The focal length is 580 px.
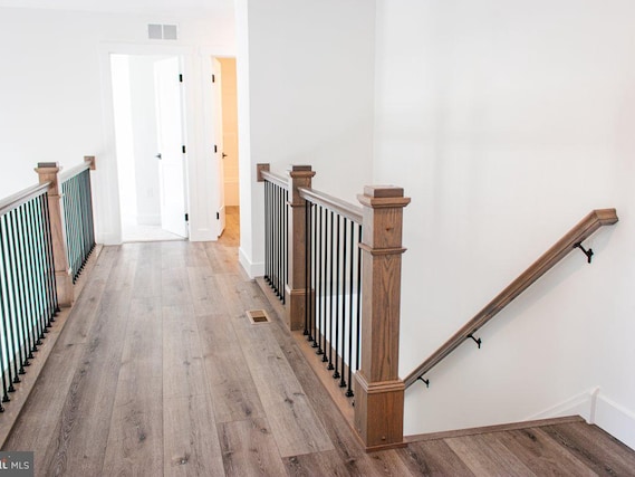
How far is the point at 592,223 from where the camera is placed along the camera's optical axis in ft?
8.51

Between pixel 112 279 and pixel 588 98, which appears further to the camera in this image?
pixel 112 279

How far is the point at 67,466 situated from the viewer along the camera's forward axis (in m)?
2.20

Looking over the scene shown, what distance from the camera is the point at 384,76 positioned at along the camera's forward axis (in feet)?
16.4

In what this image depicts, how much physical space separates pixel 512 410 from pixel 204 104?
4647mm

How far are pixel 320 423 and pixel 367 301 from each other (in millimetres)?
629

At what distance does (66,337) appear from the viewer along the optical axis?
140 inches

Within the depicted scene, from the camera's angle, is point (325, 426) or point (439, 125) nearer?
point (325, 426)

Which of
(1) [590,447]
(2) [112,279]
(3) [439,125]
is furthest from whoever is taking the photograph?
(2) [112,279]

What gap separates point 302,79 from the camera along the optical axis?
4.97m

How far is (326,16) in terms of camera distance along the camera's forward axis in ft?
16.2

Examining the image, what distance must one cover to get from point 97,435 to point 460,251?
2.55 m

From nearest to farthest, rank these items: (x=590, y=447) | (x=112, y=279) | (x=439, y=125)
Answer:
(x=590, y=447), (x=439, y=125), (x=112, y=279)

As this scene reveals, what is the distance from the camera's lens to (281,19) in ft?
15.7

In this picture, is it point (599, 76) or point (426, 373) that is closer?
point (599, 76)

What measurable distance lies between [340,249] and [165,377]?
2.48 m

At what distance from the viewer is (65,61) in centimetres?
604

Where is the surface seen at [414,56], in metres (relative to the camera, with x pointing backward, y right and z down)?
(-4.52, 0.76, -1.42)

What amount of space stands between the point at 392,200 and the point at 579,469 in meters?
1.26

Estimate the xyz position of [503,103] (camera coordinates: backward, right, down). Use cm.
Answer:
(-345, 111, -80)

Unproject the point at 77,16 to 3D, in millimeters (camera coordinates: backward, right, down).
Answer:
(-5995, -2490, -2304)

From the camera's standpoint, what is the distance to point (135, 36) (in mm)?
6178

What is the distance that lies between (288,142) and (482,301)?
2212mm
